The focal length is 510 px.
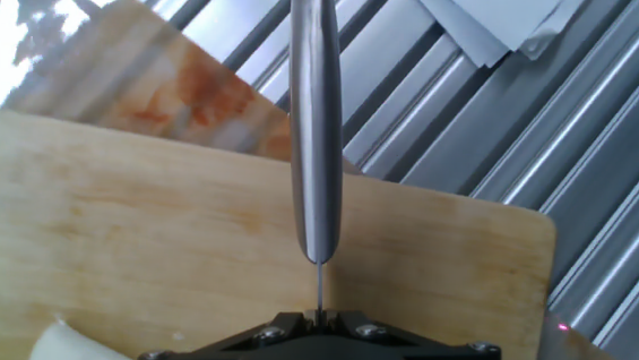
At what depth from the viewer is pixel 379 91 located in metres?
0.31

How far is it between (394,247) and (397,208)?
22 millimetres

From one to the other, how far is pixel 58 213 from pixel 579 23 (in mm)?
331

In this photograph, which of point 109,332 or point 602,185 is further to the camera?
point 602,185

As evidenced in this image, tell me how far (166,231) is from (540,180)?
8.89 inches

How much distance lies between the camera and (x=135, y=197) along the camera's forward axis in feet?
0.93

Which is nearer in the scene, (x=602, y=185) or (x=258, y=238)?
(x=258, y=238)

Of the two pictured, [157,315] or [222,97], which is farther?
[222,97]

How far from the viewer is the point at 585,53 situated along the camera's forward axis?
0.32 metres

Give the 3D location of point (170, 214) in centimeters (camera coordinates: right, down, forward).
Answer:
(-8.2, 1.9, 28.5)

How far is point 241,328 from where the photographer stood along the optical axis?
0.933 feet

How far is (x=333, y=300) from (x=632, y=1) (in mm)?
269

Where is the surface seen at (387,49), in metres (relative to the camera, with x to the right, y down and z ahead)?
(0.042, -0.081, 0.315)

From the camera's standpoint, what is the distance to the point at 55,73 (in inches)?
11.90

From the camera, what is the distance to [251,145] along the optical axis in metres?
0.31

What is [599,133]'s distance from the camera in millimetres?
320

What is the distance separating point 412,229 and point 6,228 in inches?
8.74

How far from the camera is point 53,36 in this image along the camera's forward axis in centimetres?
30.3

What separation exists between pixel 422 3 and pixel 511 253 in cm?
16.0

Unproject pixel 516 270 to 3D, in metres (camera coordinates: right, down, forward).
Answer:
(0.113, 0.052, 0.293)

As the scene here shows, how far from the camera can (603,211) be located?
12.53 inches
